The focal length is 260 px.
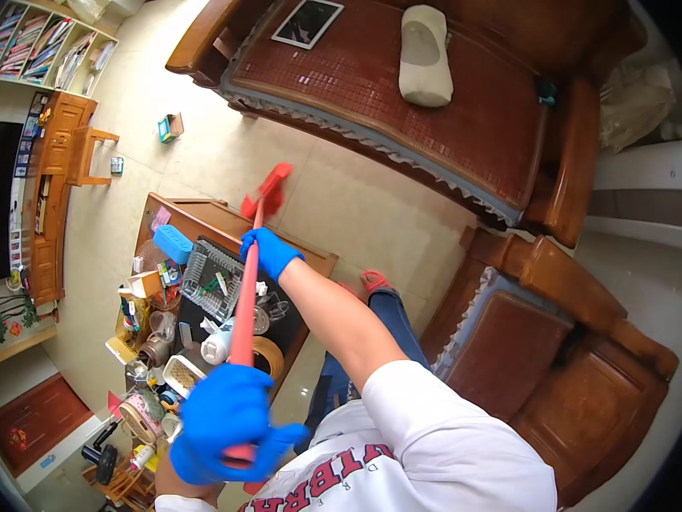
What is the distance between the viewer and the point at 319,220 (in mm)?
1189

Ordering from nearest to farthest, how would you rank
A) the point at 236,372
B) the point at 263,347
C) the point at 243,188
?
the point at 236,372 < the point at 263,347 < the point at 243,188

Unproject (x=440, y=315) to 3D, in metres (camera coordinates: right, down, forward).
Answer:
(0.419, 0.247, 1.032)

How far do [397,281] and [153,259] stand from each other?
3.363 feet

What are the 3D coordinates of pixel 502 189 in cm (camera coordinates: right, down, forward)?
(49.5, -19.6, 67.4)

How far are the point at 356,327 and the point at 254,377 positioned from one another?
169 mm

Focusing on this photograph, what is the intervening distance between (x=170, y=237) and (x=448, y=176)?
83.8 cm

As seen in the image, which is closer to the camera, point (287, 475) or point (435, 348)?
point (287, 475)

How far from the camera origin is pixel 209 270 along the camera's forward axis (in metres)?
0.67

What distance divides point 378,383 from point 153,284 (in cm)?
77.2

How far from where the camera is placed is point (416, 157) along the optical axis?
0.71 m

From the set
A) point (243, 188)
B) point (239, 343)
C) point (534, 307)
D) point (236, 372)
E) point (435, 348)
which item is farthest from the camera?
point (243, 188)

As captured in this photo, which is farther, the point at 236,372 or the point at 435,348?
the point at 435,348

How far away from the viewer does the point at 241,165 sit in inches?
46.16

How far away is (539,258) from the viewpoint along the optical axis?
1.755 feet

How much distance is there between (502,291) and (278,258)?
2.340 feet

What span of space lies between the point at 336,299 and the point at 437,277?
0.97 m

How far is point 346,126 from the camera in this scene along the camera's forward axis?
0.73 meters

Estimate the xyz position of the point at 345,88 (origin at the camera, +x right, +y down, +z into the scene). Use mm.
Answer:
(23, -499, 672)

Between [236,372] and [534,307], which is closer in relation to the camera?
[236,372]

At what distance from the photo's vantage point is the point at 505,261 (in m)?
0.71

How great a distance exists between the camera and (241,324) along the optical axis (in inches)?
10.15

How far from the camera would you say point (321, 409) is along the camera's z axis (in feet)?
1.78
